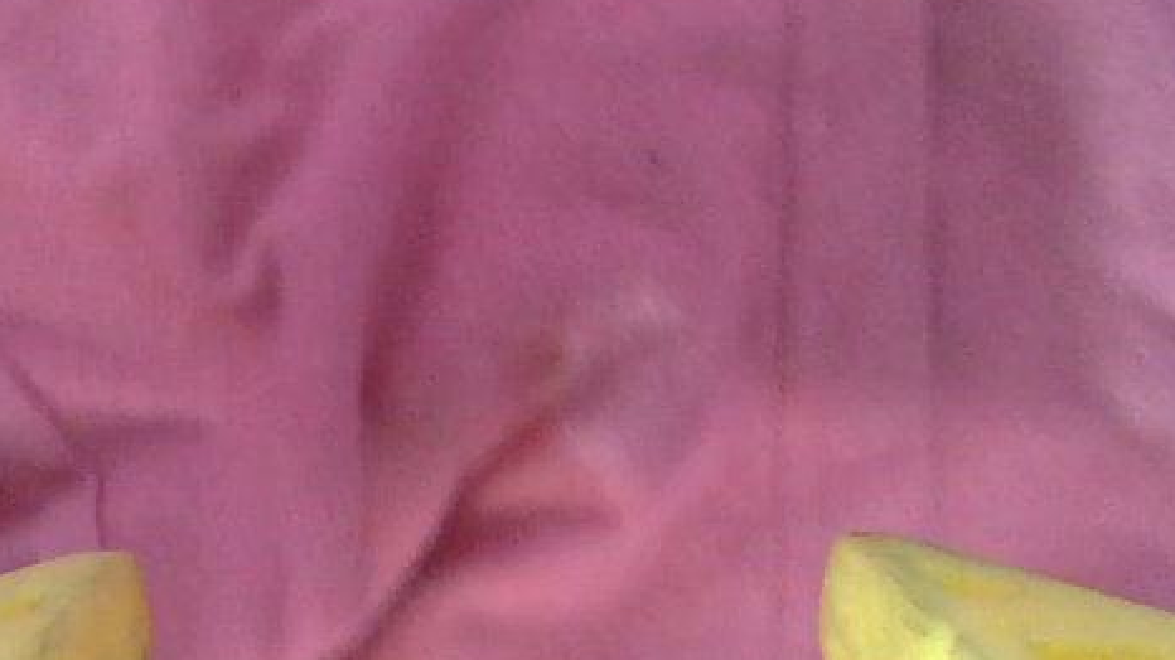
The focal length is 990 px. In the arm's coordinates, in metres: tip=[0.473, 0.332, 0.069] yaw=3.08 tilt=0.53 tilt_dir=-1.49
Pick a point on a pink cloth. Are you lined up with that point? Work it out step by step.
Pink cloth: at (455, 129)
Spot straight below the gripper: (512, 487)
Error right in the image ≈ -0.007 m
Error up in the image ≈ 0.054 m
Image right, in the arm's axes = (cos(yaw), sin(yaw)) = (cos(3.08), sin(3.08)) = (-0.998, 0.062)
Image up, in the arm's axes = (-sin(yaw), cos(yaw)) = (-0.062, -0.998)
Move = error right × image right + error up × image up = -0.007 × (-0.998, 0.062) + 0.054 × (-0.062, -0.998) = (0.004, -0.054) m
New position = tip + move = (0.473, 0.332) + (0.004, -0.054) = (0.477, 0.278) m
Length of the move = √(0.004² + (-0.054)²) = 0.054 m
Lined up (within 0.02 m)? 0.054 ≥ 0.02, so no
